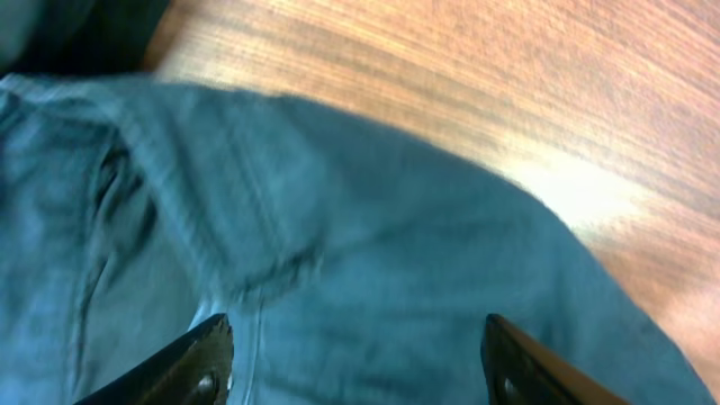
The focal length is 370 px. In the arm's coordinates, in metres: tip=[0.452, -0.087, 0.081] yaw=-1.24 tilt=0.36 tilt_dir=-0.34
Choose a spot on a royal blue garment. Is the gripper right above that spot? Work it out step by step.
Royal blue garment: pixel (204, 201)
Where the gripper would land: (317, 240)
Gap right in the picture ≈ -0.051 m
Gap up in the picture ≈ 0.022 m
Picture right, in the arm's axes = (cos(yaw), sin(yaw)) = (cos(-1.24), sin(-1.24)) = (0.325, -0.946)
Picture up, in the arm's axes = (-sin(yaw), cos(yaw)) = (0.946, 0.325)
Move = gap right × picture right + gap up × picture up = -0.051 × (0.325, -0.946) + 0.022 × (0.946, 0.325) = (0.004, 0.055) m
Goal = tip + move = (0.452, -0.087) + (0.004, 0.055) = (0.456, -0.032) m
Distance to move = √(0.004² + 0.055²) = 0.055 m
Lined up (within 0.02 m)? 0.055 ≥ 0.02, so no
